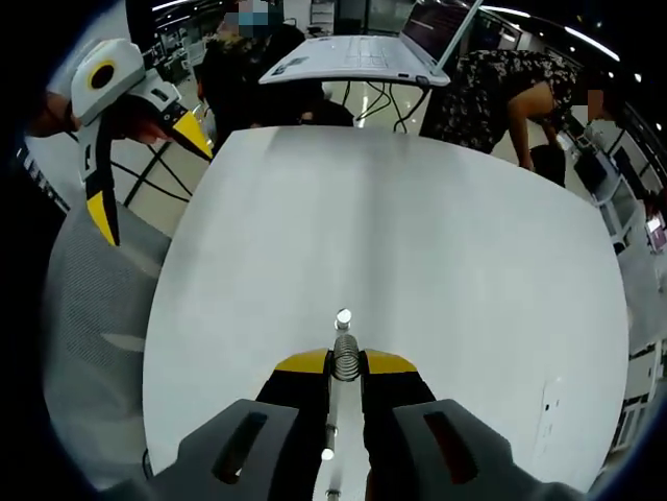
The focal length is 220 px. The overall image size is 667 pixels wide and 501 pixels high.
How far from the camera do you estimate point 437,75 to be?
0.658 feet

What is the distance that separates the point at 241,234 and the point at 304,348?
16.1 centimetres

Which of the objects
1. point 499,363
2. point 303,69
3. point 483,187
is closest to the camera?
point 499,363

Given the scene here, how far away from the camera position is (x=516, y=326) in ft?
0.70

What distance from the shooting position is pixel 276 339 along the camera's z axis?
21.0 centimetres

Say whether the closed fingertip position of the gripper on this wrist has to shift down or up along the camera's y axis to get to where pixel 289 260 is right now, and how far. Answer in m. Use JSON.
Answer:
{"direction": "up", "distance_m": 0.055}

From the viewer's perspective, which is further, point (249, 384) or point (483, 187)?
point (483, 187)

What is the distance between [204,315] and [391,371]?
0.737ft

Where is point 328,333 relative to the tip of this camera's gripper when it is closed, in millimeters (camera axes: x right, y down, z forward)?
(-17, 18, 89)

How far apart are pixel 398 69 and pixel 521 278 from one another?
342 mm

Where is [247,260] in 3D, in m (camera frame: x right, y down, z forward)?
(-0.113, 0.007, 0.247)

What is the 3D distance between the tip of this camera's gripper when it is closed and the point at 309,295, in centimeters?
11.4

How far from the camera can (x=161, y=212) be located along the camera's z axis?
1.23 m

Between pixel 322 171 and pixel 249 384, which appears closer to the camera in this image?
pixel 249 384

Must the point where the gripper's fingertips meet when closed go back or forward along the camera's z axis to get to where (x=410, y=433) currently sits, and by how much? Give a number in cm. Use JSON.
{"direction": "back", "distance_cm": 8.4}

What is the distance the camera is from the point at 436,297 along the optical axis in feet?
0.77

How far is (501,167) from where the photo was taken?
349 millimetres

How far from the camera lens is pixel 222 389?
0.18 m

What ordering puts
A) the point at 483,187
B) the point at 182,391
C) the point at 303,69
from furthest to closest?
the point at 483,187
the point at 303,69
the point at 182,391

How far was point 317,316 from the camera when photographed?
0.22 meters

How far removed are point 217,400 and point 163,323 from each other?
122 millimetres

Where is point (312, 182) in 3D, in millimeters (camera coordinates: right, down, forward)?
(-42, -103, 301)

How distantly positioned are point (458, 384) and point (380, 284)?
0.15m

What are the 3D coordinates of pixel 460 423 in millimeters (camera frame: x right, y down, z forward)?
(34, 48, 42)

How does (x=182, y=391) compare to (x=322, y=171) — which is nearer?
(x=182, y=391)

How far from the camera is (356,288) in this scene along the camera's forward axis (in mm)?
236

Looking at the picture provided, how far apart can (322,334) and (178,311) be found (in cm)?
18.5
